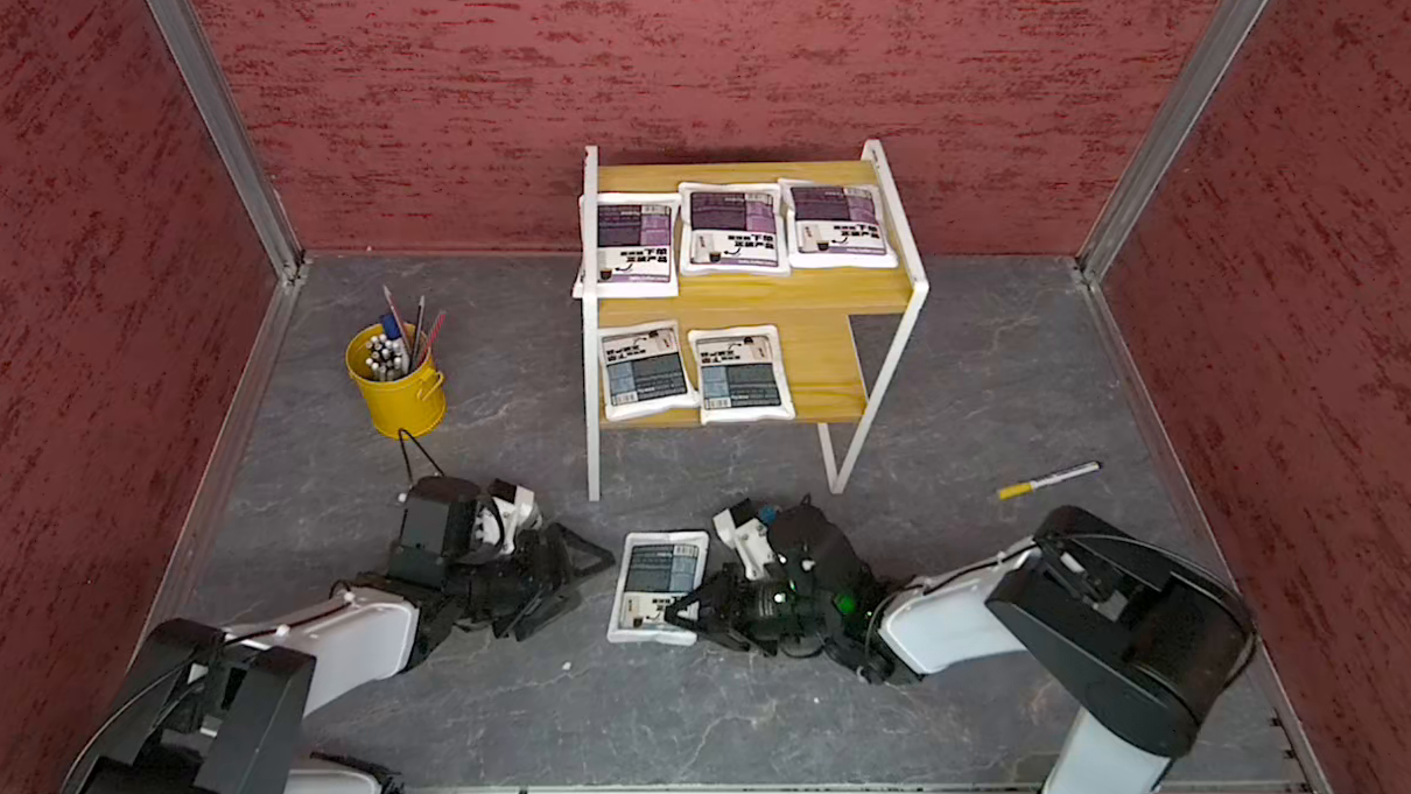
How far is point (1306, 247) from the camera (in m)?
0.876
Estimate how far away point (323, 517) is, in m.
0.964
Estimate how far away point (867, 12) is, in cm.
97.0
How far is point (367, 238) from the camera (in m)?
1.257
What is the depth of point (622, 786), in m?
0.801
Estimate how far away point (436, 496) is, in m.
0.727
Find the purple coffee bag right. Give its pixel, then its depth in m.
(637, 231), 0.770 m
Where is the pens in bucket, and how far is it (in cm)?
(399, 348), 100.0 cm
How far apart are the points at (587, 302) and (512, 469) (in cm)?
37.3
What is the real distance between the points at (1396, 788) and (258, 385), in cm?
130.0
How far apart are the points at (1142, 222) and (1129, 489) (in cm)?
39.2
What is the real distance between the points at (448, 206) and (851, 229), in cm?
65.1
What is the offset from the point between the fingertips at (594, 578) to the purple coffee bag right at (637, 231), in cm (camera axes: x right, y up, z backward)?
4.7, 34.7, 10.7
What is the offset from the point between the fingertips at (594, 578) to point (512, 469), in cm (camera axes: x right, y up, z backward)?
-10.8, 9.2, -13.9
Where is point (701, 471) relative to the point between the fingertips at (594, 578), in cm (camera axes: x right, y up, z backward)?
11.9, 8.9, -13.7
